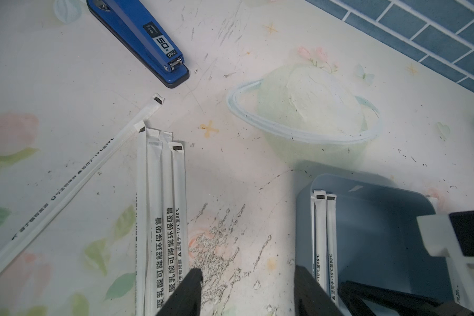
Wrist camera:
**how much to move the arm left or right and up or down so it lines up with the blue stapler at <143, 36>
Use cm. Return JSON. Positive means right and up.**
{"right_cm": -11.5, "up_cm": 12.2}

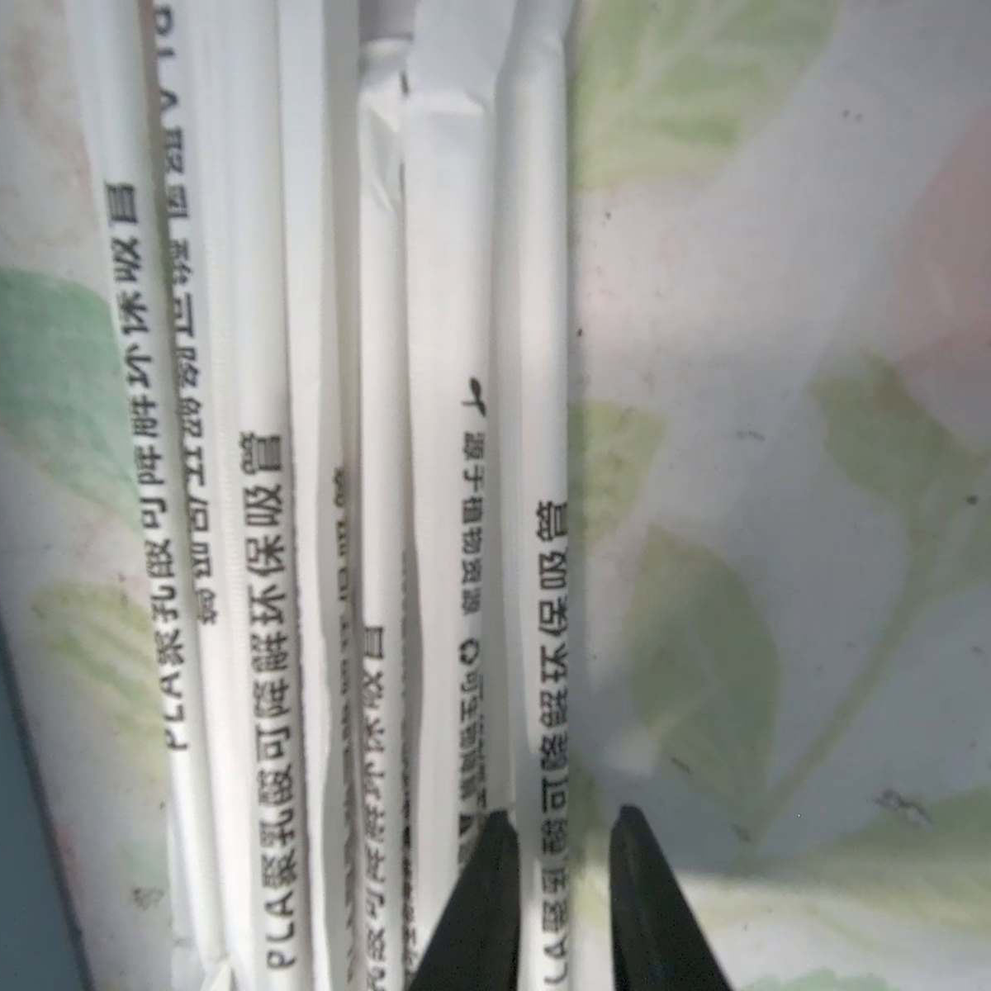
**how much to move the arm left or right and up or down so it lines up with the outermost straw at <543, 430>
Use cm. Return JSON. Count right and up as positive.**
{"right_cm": -0.1, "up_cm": 5.7}

